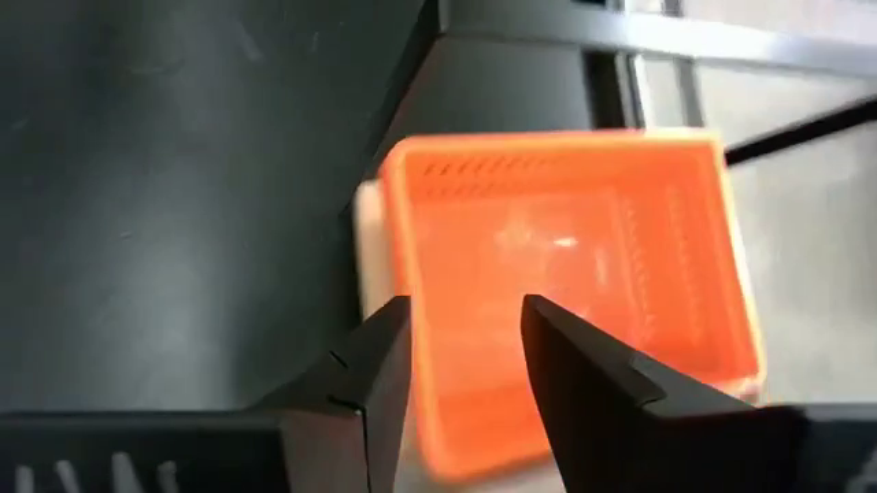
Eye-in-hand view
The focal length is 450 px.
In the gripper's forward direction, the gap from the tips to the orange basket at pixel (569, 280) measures 5 inches.
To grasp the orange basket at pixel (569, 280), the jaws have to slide right.
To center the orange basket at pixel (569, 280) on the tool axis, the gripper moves 2 inches to the right and 2 inches down.
